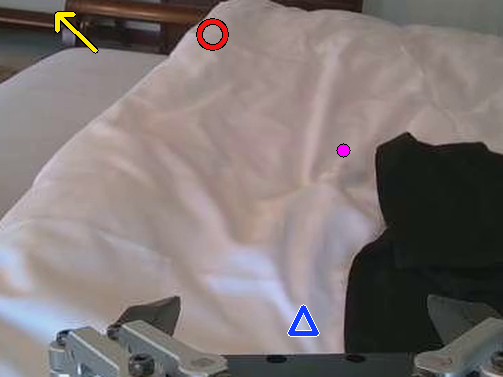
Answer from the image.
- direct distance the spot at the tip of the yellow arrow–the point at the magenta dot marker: 269.7 cm
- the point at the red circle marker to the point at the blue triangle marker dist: 88.1 cm
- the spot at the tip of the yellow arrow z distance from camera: 294.1 cm
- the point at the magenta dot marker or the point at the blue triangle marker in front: the point at the blue triangle marker
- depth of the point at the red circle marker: 115.7 cm
